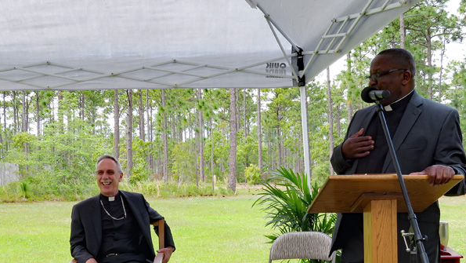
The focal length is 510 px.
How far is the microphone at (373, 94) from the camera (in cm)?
203.7
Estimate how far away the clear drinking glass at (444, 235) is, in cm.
400.8
